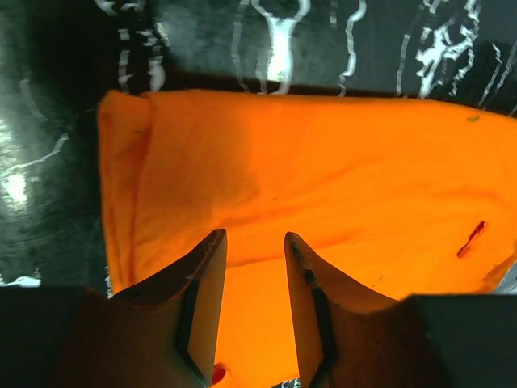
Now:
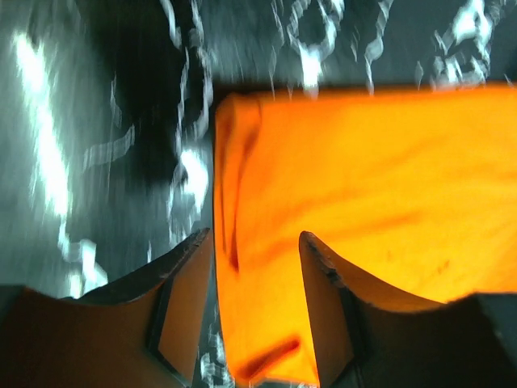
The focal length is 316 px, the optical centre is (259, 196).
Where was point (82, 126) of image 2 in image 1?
out of view
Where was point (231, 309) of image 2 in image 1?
hidden
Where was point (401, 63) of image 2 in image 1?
[387, 33]
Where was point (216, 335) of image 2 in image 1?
hidden
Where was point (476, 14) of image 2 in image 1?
out of view
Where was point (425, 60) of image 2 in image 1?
[412, 28]
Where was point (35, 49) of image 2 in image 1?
out of view
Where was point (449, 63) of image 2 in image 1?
[437, 31]
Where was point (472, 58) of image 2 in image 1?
[462, 24]
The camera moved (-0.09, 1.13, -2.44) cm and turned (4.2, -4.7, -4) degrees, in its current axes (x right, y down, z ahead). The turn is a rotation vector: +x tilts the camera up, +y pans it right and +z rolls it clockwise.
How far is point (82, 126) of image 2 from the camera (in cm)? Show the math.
Match in image 1: out of view, so can't triangulate
Depth ~ 13.2 cm
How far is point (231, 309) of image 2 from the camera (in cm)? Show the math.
Match in image 1: hidden, so can't triangulate
Depth ~ 23.3 cm
